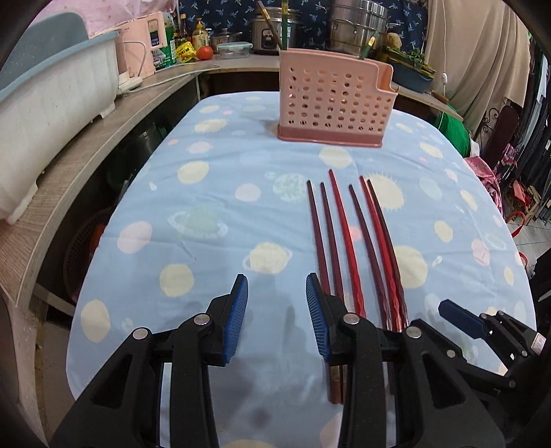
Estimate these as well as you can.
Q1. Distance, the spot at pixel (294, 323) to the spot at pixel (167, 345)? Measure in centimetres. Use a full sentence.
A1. As the crow flies, the spot at pixel (294, 323) to the spot at pixel (167, 345) is 11.5 cm.

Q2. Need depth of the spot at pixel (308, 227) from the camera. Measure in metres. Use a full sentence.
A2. From where the picture was taken, the spot at pixel (308, 227) is about 0.219 m away.

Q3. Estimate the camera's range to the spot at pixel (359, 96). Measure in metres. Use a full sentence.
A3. Looking through the camera, the spot at pixel (359, 96) is about 0.253 m away.

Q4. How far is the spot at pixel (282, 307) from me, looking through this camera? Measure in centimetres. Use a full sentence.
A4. The z-distance from the camera to the spot at pixel (282, 307) is 16.9 cm.

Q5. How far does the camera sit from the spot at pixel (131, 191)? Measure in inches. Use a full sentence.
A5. The spot at pixel (131, 191) has a depth from the camera of 9.7 in.

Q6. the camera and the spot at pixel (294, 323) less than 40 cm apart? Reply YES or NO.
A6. YES

